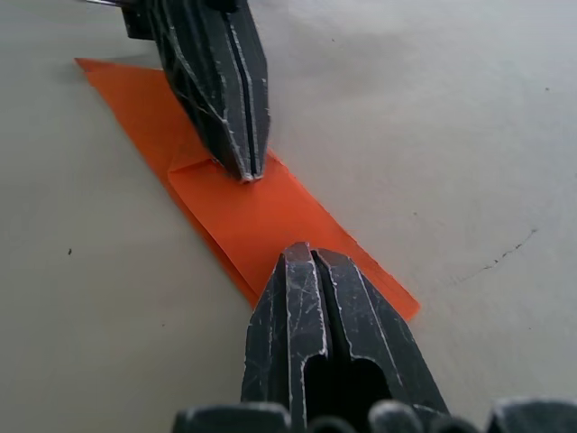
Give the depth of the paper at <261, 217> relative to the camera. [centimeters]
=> About 11.3cm.
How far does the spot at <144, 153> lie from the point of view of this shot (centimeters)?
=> The spot at <144, 153> sits about 12.1cm away.
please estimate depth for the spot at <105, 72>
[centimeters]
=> It's about 13.8cm away.
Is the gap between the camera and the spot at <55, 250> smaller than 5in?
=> Yes.
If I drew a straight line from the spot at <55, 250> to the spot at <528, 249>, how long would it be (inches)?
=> It comes to 5.9in.
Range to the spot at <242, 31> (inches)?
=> The camera is 4.6in from the spot at <242, 31>.
